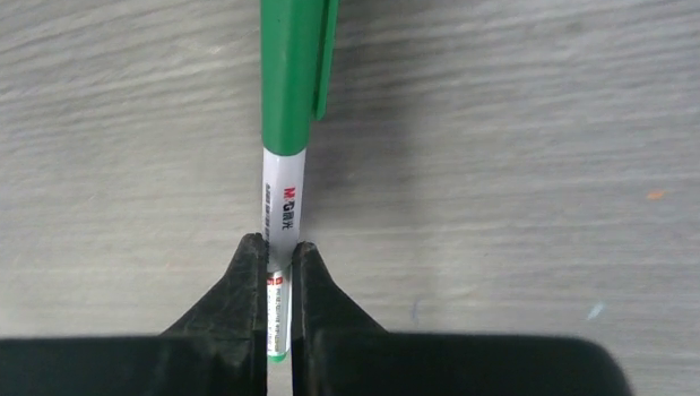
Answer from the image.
Input: I want to know how far the point at <541, 77> is from the camera.
Output: 11.4 centimetres
Input: Depth of the point at <285, 261> from the viewer?
Output: 12.2 centimetres
Input: How far back is the point at <465, 173> relative to the point at <195, 320>, as seen by the camera?
Output: 5.2 centimetres
Input: I'm trying to tell which is farther from the camera, the point at <49, 360> or the point at <614, 211>.
Output: The point at <614, 211>
Input: Tell me how far into the scene the point at <532, 94> sits, measured from the camera.
Output: 11.7 centimetres
Input: How far is it from the point at <532, 94> over to the point at <195, 320>?
Output: 8.9 centimetres
Input: Say how far the point at <285, 261> is from the point at <465, 173>.
Output: 5.4 centimetres
